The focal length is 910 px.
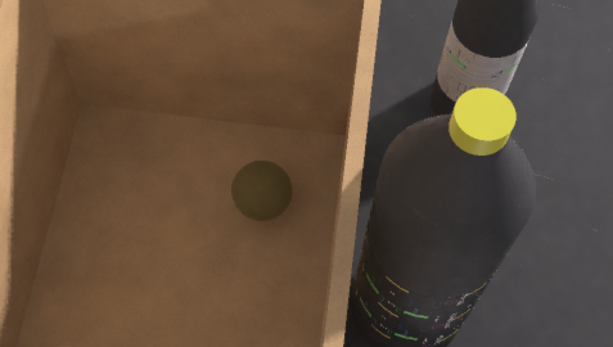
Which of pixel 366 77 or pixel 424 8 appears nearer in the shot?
pixel 366 77

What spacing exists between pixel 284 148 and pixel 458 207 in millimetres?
321

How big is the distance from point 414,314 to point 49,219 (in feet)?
1.07

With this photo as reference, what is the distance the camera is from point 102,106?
31.71 inches

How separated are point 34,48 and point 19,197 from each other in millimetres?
113

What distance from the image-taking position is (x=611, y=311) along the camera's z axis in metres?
0.74

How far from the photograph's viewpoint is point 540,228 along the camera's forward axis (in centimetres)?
77.0

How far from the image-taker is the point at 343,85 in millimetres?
726

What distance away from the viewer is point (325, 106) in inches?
29.84

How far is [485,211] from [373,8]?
0.562ft

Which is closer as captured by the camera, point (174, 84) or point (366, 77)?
point (366, 77)

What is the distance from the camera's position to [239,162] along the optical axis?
0.79 m

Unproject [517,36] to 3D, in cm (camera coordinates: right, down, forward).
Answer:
(15.5, -10.1, 68.4)

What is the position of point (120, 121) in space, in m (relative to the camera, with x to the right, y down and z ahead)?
(-0.166, -0.047, 0.800)

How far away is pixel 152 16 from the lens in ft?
2.20

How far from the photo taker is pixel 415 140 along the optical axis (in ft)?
1.66

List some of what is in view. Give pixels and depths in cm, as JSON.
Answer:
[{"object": "bottle", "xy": [494, 14], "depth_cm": 67.0}, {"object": "ball", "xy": [261, 190], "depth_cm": 72.1}]
